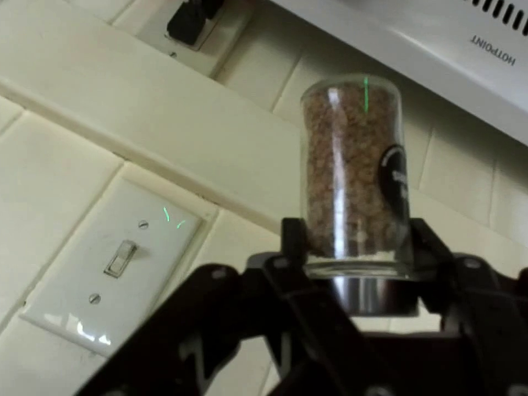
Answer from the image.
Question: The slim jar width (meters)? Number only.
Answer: 0.040

